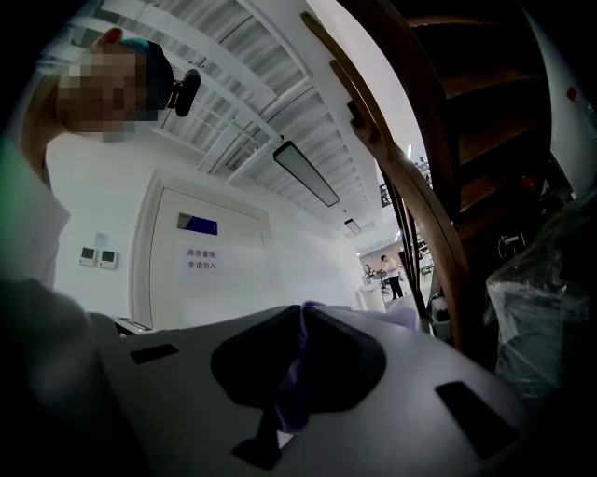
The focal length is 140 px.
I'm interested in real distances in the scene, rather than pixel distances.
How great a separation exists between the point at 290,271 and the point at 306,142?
4.532 feet

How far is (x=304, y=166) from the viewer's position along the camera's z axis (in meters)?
1.216

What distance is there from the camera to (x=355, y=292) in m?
3.172

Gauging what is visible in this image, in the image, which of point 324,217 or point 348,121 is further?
point 324,217

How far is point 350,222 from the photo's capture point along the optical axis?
2750mm

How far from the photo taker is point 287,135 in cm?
119.5

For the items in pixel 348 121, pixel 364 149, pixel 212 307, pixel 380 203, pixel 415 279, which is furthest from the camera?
pixel 380 203

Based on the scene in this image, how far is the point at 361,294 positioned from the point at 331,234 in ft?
5.888

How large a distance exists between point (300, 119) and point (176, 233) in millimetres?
1346

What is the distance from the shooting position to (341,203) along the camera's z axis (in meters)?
2.711

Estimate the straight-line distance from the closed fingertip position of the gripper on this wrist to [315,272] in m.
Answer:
1.887

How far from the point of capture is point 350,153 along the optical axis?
1.538m

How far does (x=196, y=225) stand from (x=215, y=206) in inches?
9.92

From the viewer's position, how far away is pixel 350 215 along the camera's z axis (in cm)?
334.9

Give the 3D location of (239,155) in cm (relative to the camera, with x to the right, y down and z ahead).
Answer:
(-63.0, -82.0, 121.6)

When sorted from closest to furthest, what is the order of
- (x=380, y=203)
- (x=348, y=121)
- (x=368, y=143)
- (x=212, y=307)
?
(x=212, y=307) < (x=368, y=143) < (x=348, y=121) < (x=380, y=203)

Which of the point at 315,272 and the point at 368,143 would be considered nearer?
the point at 368,143

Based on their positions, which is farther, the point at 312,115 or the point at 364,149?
the point at 364,149

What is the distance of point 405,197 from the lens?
74.4 centimetres

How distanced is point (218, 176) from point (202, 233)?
0.644 meters

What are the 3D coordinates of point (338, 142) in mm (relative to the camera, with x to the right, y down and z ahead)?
(397, -1075, 1386)

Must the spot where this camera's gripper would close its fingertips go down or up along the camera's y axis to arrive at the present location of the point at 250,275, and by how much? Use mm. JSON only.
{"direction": "down", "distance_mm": 239}

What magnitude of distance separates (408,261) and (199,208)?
260.8 centimetres

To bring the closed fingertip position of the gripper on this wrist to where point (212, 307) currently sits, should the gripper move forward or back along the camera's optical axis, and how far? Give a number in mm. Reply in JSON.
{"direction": "forward", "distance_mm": 585}

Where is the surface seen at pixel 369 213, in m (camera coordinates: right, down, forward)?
(1.806, -0.639, 3.564)

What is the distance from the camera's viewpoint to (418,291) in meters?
1.941

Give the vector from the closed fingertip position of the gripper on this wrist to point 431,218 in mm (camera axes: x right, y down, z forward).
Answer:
(698, -155, 493)
